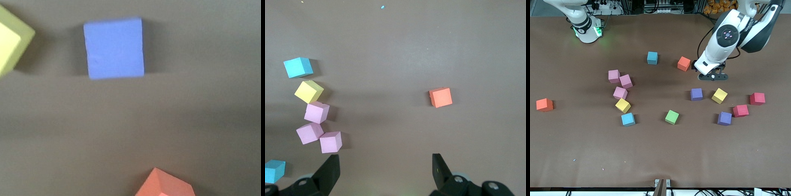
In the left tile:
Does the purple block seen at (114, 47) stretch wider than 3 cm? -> Yes.
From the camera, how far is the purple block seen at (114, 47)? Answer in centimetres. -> ~30.3 cm.
